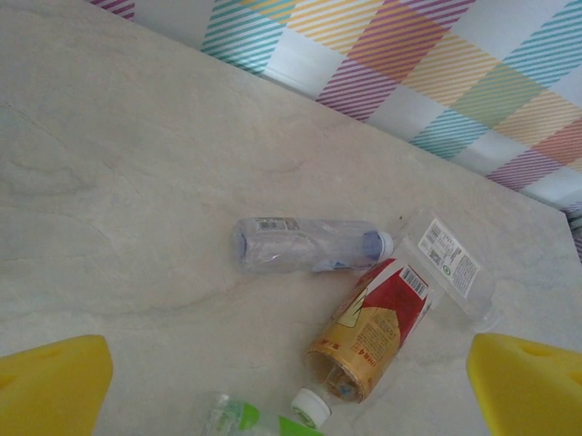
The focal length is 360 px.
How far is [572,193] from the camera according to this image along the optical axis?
66.6 cm

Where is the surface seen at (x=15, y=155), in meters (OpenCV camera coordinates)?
(-0.244, -0.057, 0.319)

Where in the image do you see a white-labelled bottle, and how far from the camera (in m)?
(450, 267), 0.421 m

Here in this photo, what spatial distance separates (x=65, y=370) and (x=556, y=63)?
1.918ft

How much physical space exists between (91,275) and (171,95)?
0.228 m

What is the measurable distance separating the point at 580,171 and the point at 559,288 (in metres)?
0.208

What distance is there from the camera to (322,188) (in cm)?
45.6

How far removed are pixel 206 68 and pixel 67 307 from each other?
0.326 metres

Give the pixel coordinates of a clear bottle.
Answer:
(308, 246)

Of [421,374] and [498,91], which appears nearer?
[421,374]

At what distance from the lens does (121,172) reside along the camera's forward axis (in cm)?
35.4

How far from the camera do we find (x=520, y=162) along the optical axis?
604mm

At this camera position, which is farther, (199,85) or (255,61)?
(255,61)

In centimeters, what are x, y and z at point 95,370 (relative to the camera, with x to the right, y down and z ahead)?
(-4.7, 3.7, 8.7)

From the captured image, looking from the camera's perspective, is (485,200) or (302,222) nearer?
(302,222)

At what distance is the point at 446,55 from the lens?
45.1cm

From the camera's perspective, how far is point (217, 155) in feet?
1.347

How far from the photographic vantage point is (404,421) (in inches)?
14.51

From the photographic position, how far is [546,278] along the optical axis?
578 mm
